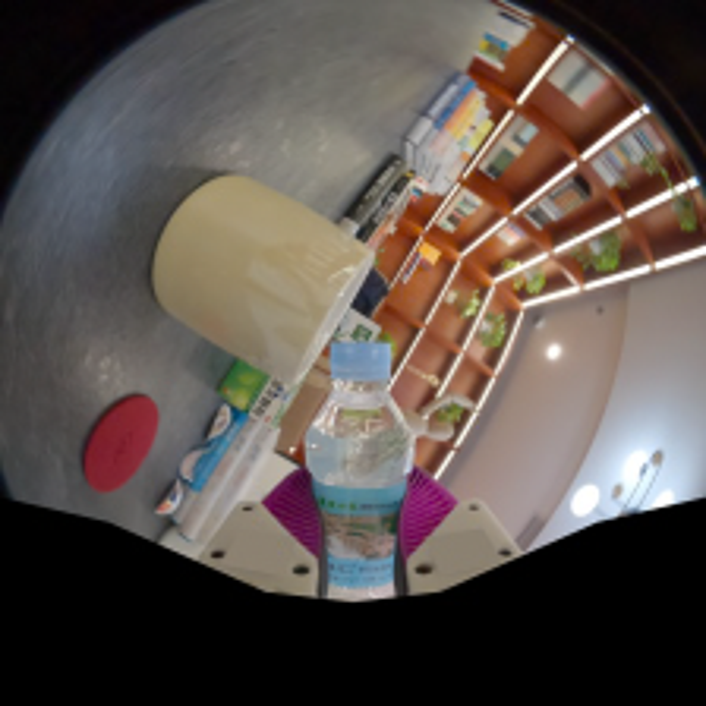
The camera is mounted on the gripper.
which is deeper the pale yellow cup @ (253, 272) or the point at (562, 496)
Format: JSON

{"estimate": "point at (562, 496)"}

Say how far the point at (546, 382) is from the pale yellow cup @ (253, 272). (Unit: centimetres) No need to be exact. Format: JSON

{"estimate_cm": 244}

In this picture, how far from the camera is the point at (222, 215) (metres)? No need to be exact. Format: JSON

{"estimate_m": 0.10}

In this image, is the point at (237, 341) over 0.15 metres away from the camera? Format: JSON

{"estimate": false}

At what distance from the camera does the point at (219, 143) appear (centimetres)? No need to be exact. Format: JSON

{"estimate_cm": 9}

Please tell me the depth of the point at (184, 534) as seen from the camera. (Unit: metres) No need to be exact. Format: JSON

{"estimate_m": 0.26}

